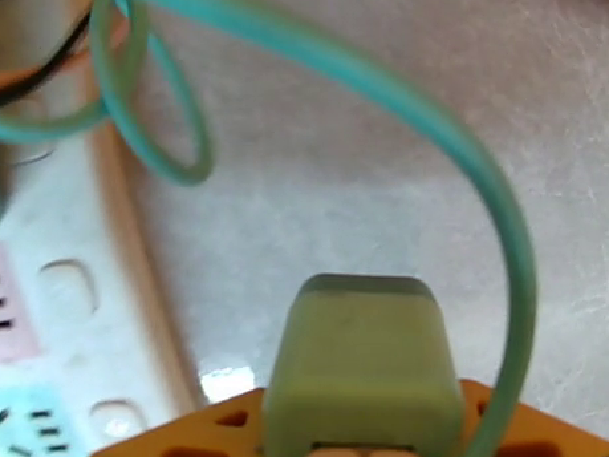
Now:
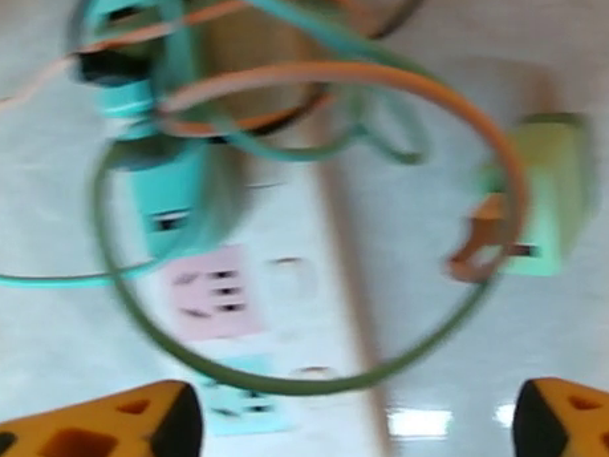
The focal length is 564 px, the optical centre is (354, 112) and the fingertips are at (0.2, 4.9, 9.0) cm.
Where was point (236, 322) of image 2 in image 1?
[10, 342]
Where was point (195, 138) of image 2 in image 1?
out of view
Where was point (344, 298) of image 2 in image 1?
[136, 312]
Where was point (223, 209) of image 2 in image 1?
out of view
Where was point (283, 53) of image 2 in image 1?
out of view
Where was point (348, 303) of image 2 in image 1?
[141, 319]
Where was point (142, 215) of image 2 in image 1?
out of view
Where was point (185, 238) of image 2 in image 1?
out of view
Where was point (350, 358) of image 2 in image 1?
[154, 387]
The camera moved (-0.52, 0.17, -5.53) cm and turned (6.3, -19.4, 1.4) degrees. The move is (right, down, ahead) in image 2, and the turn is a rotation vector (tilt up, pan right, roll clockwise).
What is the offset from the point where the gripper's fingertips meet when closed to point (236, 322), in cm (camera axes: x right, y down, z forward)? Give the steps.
In image 1: (10, 342)
Lens distortion: too large to triangulate
Depth by eye ≈ 19.0 cm
Right of the camera ≈ -4.2 cm
Down from the camera ≈ 7.6 cm
Offset = (right, down, depth) − fingertips = (-4.2, 7.6, 19.0) − (0.2, 4.9, 9.0) = (-4.4, 2.7, 10.0) cm
Is that point where the fingertips would close? no
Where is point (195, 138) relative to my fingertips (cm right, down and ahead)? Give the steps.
In image 1: out of view, so can't triangulate
Depth by eye ≈ 14.7 cm
Right of the camera ≈ -4.3 cm
Down from the camera ≈ 0.7 cm
Offset = (right, down, depth) − fingertips = (-4.3, 0.7, 14.7) − (0.2, 4.9, 9.0) = (-4.5, -4.2, 5.7) cm
Is that point where the fingertips would close? no
